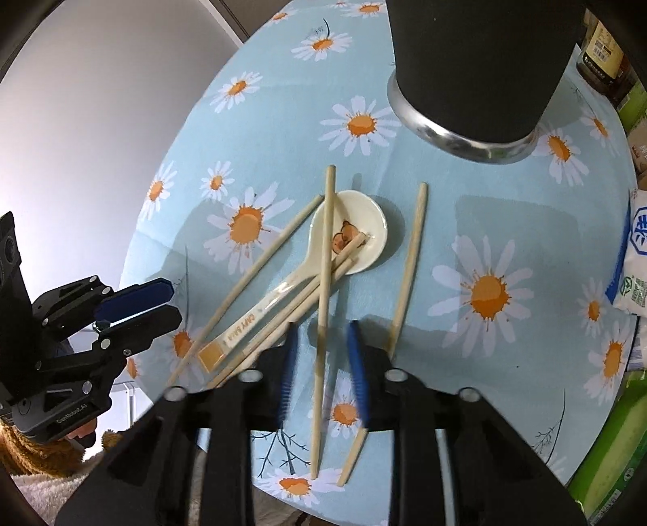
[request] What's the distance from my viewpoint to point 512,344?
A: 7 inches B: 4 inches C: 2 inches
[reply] B
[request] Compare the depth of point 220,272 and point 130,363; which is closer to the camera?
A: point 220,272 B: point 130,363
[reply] A
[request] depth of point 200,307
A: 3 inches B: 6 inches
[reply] B
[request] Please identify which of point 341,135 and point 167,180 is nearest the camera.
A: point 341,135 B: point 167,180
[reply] A
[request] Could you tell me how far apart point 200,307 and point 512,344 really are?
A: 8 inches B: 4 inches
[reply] A
